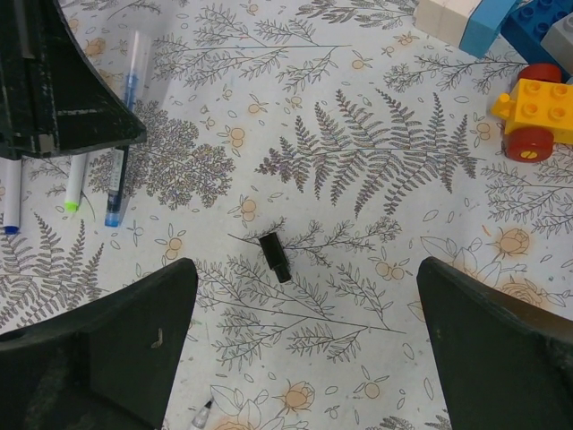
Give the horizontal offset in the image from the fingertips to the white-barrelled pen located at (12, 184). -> left by 240 mm
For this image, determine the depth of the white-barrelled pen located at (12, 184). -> about 312 mm
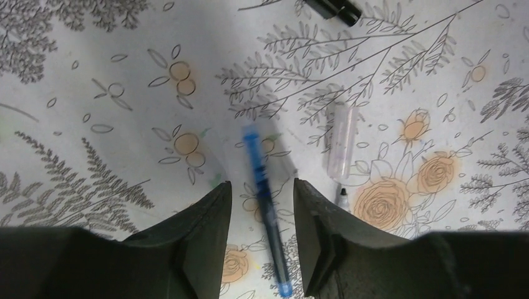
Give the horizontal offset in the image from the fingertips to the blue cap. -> right by 14 mm
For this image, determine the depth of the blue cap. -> about 178 mm
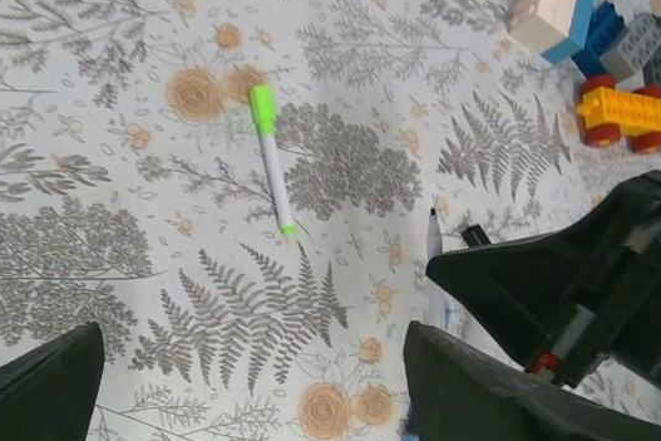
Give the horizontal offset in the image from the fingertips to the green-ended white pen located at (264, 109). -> right by 4 mm
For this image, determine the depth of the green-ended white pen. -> about 380 mm
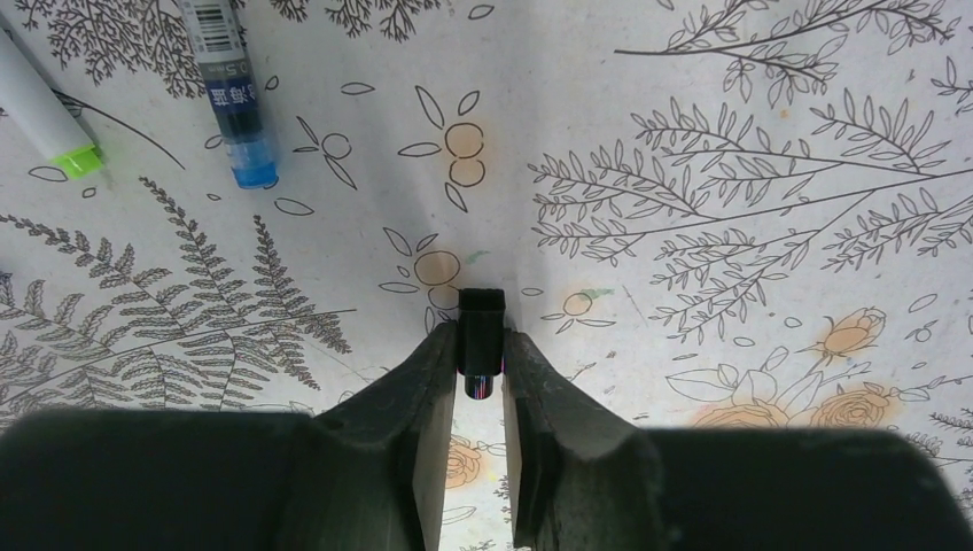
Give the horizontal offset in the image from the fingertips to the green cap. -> left by 94 mm
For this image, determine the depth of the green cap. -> about 115 mm
